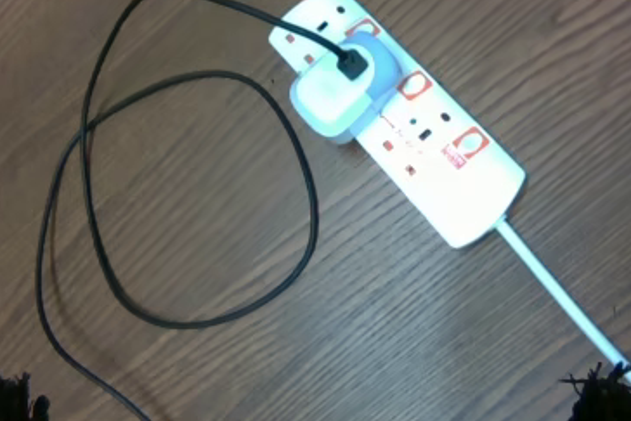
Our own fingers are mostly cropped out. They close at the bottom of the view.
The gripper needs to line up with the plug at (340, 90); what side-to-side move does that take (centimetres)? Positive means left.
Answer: -2.1
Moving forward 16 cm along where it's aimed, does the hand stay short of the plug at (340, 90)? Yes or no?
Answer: yes
